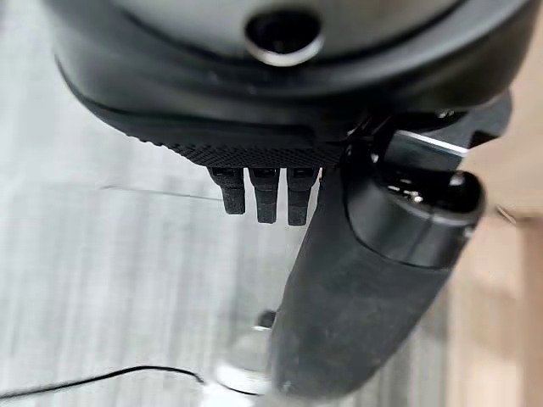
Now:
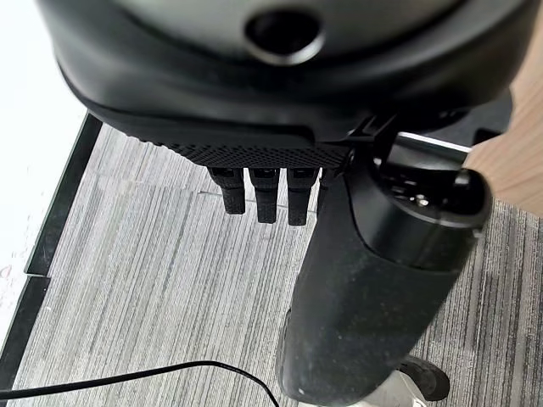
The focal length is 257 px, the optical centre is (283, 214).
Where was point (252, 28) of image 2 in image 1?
on the gripper
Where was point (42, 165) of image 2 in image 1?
out of view
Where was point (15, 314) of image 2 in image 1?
out of view
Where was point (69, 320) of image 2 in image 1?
out of view
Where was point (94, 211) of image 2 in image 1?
out of view
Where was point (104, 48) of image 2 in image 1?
on the gripper
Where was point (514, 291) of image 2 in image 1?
hidden
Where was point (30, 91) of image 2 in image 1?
out of view
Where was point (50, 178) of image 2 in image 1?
out of view
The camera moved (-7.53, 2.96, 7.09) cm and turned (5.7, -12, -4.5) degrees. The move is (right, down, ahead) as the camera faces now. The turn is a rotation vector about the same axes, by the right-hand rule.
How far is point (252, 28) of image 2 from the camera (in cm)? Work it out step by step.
In image 1: it moves with the camera, so can't triangulate
Depth by eye ≈ 4.2 cm
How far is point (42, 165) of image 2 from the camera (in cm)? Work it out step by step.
In image 1: out of view, so can't triangulate
Depth by eye ≈ 59.5 cm
